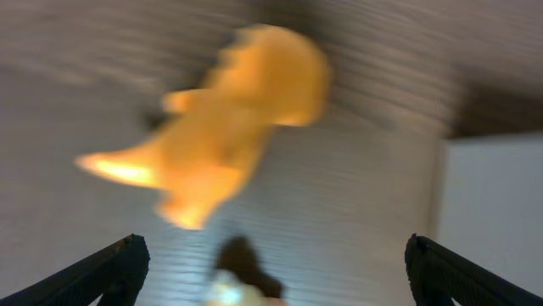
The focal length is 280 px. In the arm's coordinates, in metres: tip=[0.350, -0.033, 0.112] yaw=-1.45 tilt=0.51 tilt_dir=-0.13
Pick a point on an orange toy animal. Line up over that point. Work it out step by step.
Orange toy animal: pixel (263, 92)
Where the gripper would land: (251, 202)
Offset right in the picture ~ 0.002 m
Offset up in the picture ~ 0.070 m
Picture right, in the arm's axes = (cos(yaw), sin(yaw)) = (cos(-1.45), sin(-1.45)) = (0.121, -0.993)
Picture up, in the arm's axes = (-sin(yaw), cos(yaw)) = (0.993, 0.121)
Move = offset right * picture right + offset up * picture up = 0.002 * (0.121, -0.993) + 0.070 * (0.993, 0.121) = (0.070, 0.006) m
Goal = tip + move = (0.350, -0.033) + (0.070, 0.006) = (0.420, -0.027) m
Distance to move = sqrt(0.070**2 + 0.006**2) = 0.070 m
Lined up before moving (within 0.02 m)? 0.070 >= 0.02, so no
